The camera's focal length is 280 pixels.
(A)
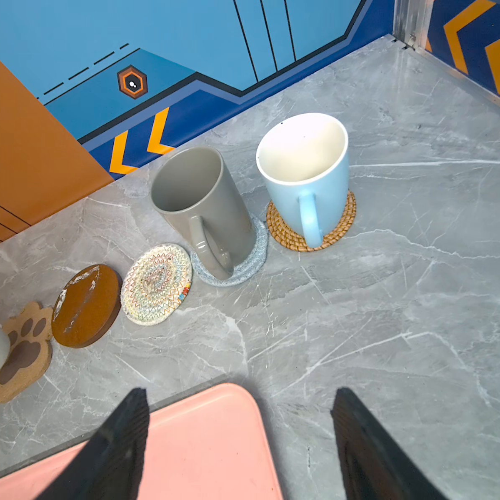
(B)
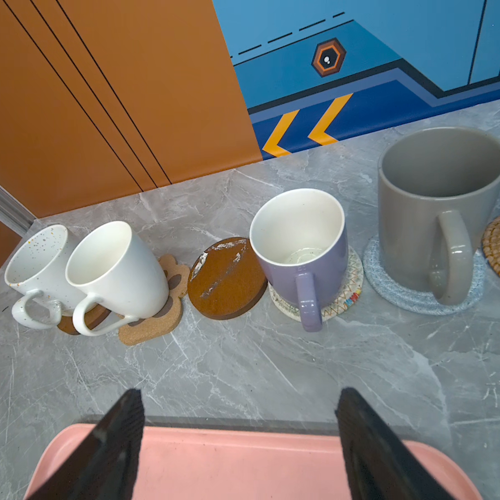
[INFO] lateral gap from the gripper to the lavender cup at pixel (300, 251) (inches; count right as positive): +3
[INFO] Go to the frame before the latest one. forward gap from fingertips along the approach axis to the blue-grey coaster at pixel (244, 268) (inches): 9
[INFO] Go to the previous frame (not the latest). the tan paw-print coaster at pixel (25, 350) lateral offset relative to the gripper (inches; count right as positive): -12
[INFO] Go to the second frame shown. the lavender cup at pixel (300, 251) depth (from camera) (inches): 13
